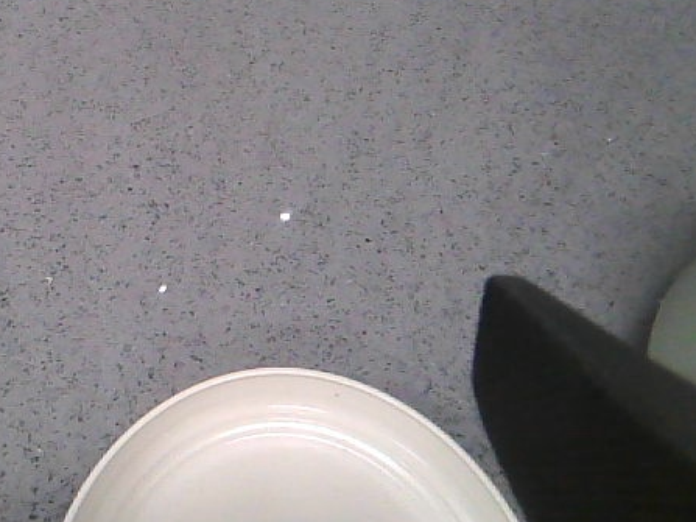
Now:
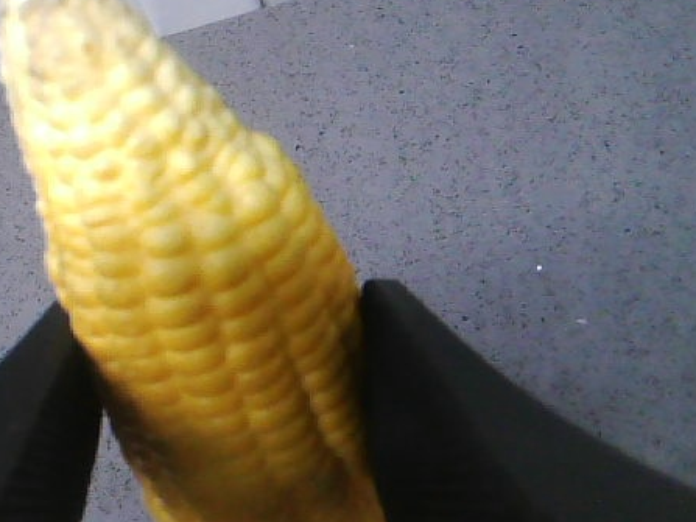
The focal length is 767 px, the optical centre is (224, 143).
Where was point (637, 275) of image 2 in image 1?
[527, 235]
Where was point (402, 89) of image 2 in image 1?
[332, 49]
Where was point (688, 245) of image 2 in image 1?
[573, 220]
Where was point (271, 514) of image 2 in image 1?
moved
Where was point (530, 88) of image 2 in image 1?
[447, 73]
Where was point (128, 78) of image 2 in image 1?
moved
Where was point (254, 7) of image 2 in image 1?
out of view
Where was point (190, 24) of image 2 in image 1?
out of view
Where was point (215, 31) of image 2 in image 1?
out of view
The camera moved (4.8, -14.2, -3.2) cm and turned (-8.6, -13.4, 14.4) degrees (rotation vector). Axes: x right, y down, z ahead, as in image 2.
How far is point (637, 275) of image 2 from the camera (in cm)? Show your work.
Same point in image 1: (527, 235)
Lens distortion: small
Without the rotation = (527, 235) rotated by (8.6, 13.4, -14.4) degrees = (760, 11)
Parallax in y = 11 - 275 = -264 px
Pixels from centre = 11 - 143 = -132 px
Depth = (focal length * move down - pixels from centre * move ahead) / parallax = (767 * (-14.2) - (-132) * (-3.2)) / (-264) = (-10891.4 - 422.4) / (-264) = -11313.8 / (-264) = 42.9 cm
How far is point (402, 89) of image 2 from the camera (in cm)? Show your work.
Same point in image 1: (332, 49)
Lens distortion: small
Without the rotation = (332, 49) rotated by (8.6, 13.4, -14.4) degrees = (485, -130)
Parallax in y = -130 - 89 = -219 px
Pixels from centre = -130 - 143 = -273 px
Depth = (focal length * move down - pixels from centre * move ahead) / parallax = (767 * (-14.2) - (-273) * (-3.2)) / (-219) = (-10891.4 - 873.6) / (-219) = -11765 / (-219) = 53.7 cm
